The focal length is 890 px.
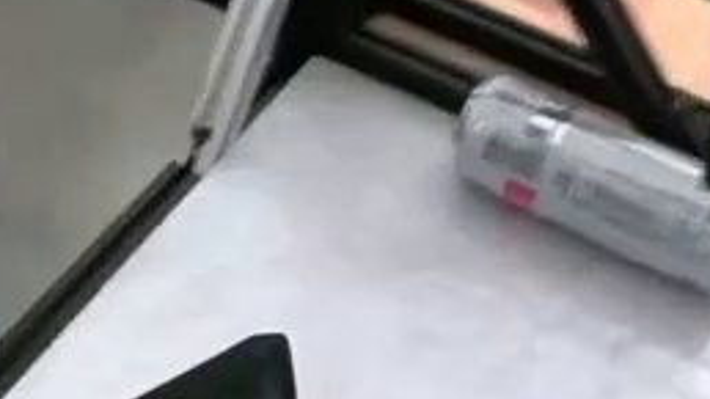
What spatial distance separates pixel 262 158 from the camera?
471mm

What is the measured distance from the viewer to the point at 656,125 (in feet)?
1.40

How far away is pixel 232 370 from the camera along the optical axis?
9.6 cm

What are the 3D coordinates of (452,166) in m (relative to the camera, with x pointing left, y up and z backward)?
(-0.053, 0.017, -0.473)

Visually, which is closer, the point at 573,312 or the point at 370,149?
the point at 573,312

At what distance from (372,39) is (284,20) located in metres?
0.05

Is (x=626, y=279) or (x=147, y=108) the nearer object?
(x=626, y=279)

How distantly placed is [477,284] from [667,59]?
0.700 feet

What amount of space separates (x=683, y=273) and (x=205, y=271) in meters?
0.22

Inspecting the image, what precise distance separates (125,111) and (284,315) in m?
1.16

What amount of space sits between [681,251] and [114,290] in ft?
0.84

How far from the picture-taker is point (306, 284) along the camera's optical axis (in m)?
0.42

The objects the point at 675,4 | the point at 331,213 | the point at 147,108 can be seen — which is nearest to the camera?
the point at 331,213

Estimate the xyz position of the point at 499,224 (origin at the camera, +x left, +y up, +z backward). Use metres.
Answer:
(-0.074, -0.013, -0.451)

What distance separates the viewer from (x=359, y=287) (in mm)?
425

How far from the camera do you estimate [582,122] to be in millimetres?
415

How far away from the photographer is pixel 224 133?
1.527 ft

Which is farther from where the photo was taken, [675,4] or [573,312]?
[675,4]

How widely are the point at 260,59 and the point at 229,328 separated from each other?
140 mm

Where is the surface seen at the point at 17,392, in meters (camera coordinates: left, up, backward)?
(0.134, -0.079, -0.387)

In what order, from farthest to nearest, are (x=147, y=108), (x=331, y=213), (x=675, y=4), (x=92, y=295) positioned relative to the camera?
(x=147, y=108) > (x=675, y=4) > (x=331, y=213) > (x=92, y=295)

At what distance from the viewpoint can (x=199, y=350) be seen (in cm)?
40.2

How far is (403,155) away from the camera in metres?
0.48
